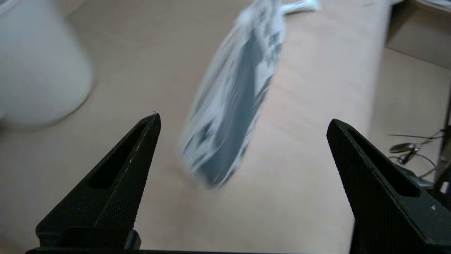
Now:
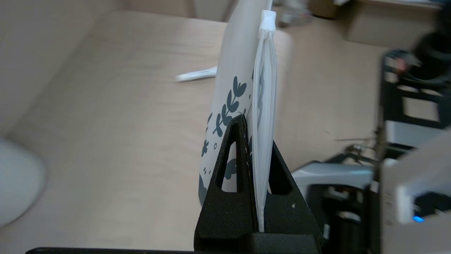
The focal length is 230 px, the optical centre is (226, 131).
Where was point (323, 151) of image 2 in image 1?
hidden
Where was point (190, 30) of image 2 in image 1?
out of view
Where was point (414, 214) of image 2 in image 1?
out of view
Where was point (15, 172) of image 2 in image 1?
[72, 56]
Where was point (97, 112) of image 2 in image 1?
[164, 25]
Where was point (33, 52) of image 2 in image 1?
out of view
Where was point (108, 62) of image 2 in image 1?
out of view
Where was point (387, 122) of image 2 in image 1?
out of view
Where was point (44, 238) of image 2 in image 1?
[91, 150]
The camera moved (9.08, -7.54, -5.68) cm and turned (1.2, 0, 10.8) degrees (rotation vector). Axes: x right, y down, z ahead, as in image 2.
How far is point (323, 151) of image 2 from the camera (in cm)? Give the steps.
Same point in image 1: hidden, so can't triangulate
Estimated depth: about 109.8 cm
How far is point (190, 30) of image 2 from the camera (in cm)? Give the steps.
Same point in image 1: out of view, so can't triangulate
Estimated depth: about 39.6 cm
